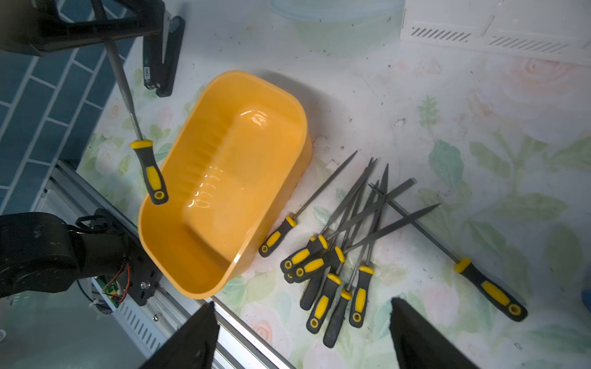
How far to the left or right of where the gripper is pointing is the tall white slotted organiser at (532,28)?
right 23.3 cm
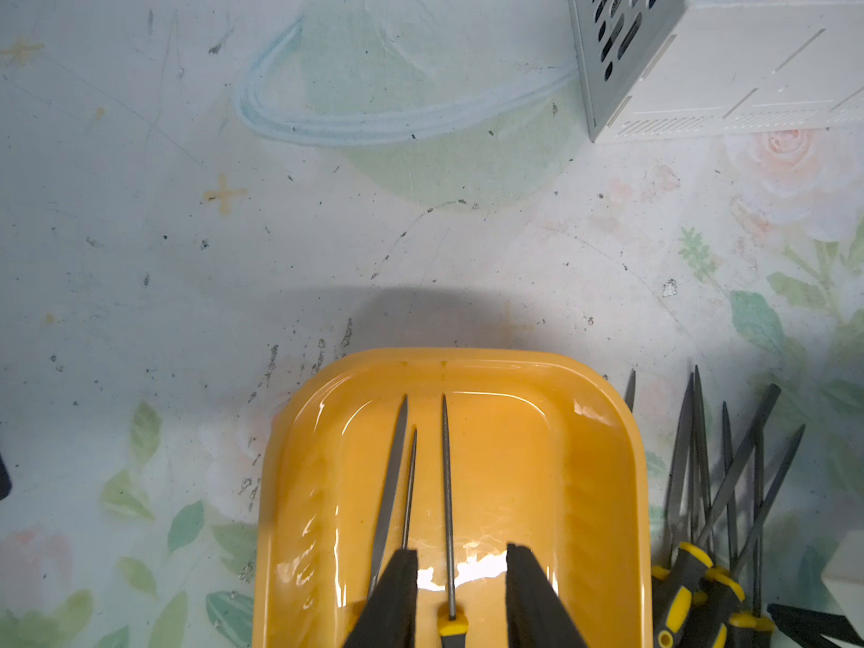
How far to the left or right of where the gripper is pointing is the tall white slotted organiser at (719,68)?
right 13.9 cm
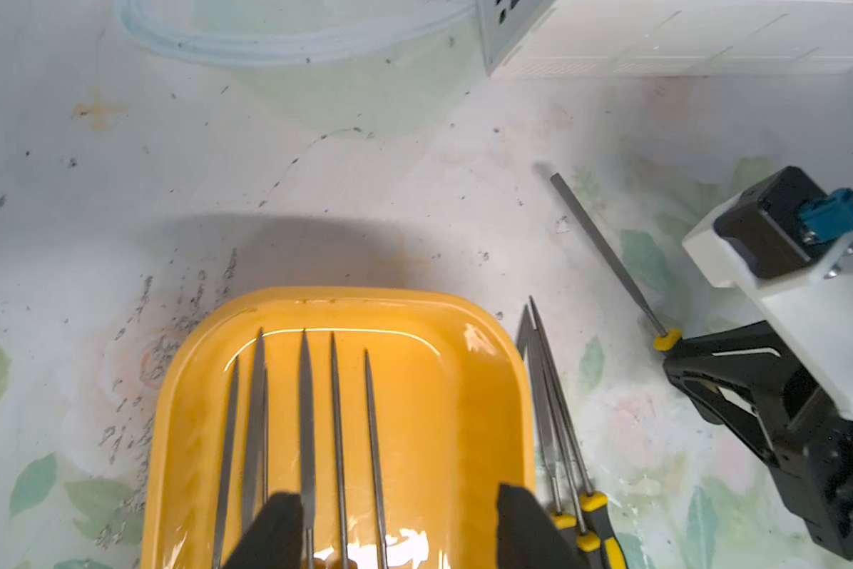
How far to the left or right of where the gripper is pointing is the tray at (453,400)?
right 3.3 cm
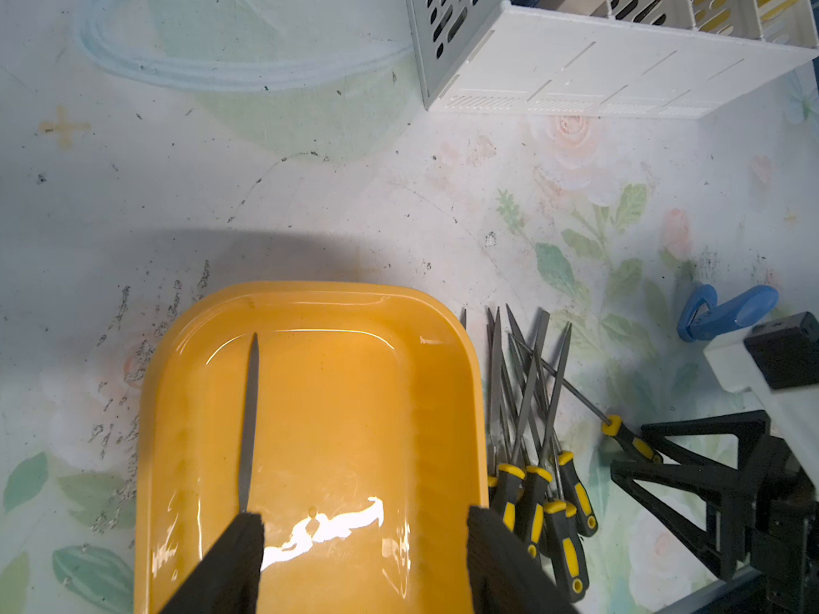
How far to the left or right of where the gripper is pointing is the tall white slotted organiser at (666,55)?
right 22.1 cm
